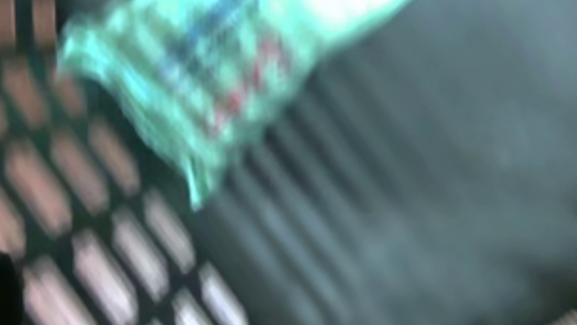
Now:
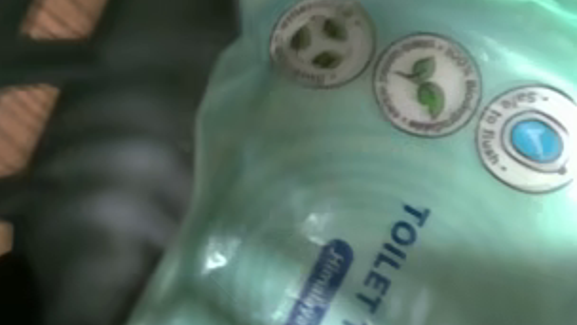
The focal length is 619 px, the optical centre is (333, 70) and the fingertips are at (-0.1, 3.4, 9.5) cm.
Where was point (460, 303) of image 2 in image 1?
[290, 14]
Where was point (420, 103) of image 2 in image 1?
out of view
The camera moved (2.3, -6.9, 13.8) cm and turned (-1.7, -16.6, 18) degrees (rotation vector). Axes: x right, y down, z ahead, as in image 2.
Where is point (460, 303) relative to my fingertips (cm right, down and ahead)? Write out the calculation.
In image 1: (290, 14)
Lens distortion: small
Without the rotation = (290, 14) rotated by (1.7, 16.6, -18) degrees = (450, -18)
Parallax in y = -18 - 303 = -321 px
Pixels from centre = -18 - 70 = -88 px
Depth = (focal length * move down - pixels from centre * move ahead) / parallax = (619 * (-6.9) - (-88) * 13.8) / (-321) = (-4271.1 - (-1214.4)) / (-321) = -3056.7 / (-321) = 9.5 cm
Right of the camera = (x - centre x) * depth / focal length = (460 - 333) * 9.5 / 619 = 1.9 cm
Down from the camera = (y - centre y) * depth / focal length = (303 - 70) * 9.5 / 619 = 3.6 cm
Offset = (right, down, depth) - fingertips = (1.9, 3.6, 9.5) - (-0.1, 3.4, 9.5) = (2.0, 0.2, 0.0) cm
Would the fingertips close on that exact spot? maybe
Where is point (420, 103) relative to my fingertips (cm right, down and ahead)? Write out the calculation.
In image 1: out of view, so can't triangulate
Depth by eye ≈ 8.7 cm
Right of the camera = (x - centre x) * depth / focal length = (420 - 333) * 8.7 / 619 = 1.2 cm
Down from the camera = (y - centre y) * depth / focal length = (103 - 70) * 8.7 / 619 = 0.5 cm
Offset = (right, down, depth) - fingertips = (1.2, 0.5, 8.7) - (-0.1, 3.4, 9.5) = (1.3, -2.9, -0.8) cm
Would the fingertips close on that exact spot? no
